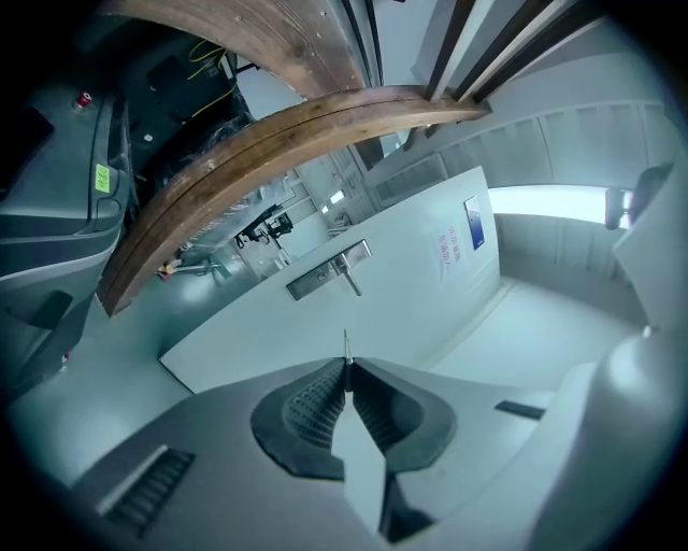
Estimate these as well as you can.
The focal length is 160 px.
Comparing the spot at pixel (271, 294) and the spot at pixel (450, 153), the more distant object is the spot at pixel (450, 153).
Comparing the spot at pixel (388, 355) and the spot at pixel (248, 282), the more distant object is the spot at pixel (248, 282).
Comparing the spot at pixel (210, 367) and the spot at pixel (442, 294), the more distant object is the spot at pixel (442, 294).
